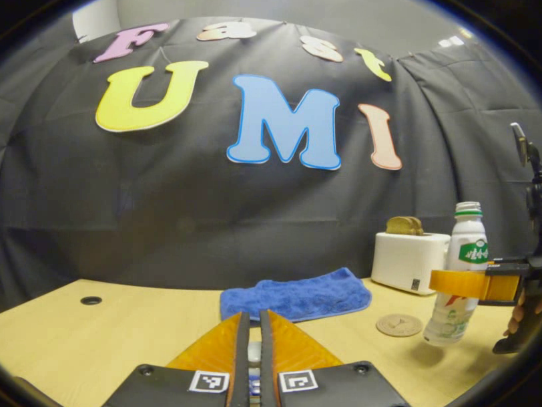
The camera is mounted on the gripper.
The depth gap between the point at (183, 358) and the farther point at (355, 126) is 612 millimeters.
